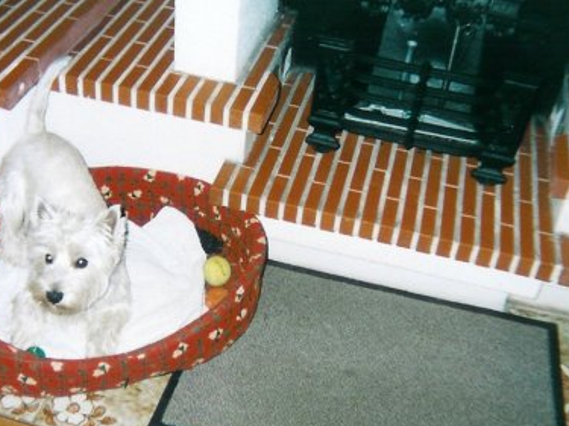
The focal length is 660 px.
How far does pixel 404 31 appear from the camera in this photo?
3204mm

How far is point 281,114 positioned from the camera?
3.50m

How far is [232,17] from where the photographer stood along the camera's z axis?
291 cm

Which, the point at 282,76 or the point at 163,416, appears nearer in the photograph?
the point at 163,416

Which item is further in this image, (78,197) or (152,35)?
(152,35)

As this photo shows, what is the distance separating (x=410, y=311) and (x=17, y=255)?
6.29 feet

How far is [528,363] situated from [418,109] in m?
1.27

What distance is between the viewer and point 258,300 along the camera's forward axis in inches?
127

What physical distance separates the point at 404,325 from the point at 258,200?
0.94 m

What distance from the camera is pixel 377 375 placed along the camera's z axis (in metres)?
3.01

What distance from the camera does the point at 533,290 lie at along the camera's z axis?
11.1ft

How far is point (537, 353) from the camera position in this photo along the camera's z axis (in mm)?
3223

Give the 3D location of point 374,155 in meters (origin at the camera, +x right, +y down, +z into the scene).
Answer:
(0.44, -0.29, 3.33)

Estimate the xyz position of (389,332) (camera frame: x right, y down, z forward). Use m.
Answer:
(0.49, 0.57, 3.21)

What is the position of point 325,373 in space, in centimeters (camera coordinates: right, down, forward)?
(18, 71, 298)

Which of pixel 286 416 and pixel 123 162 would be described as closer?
pixel 286 416

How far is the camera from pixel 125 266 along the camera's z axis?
2.88m

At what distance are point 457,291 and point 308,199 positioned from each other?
0.96 m

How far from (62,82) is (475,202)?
2027mm

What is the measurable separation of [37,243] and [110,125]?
3.38 feet

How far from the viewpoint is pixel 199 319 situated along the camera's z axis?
2.64 metres
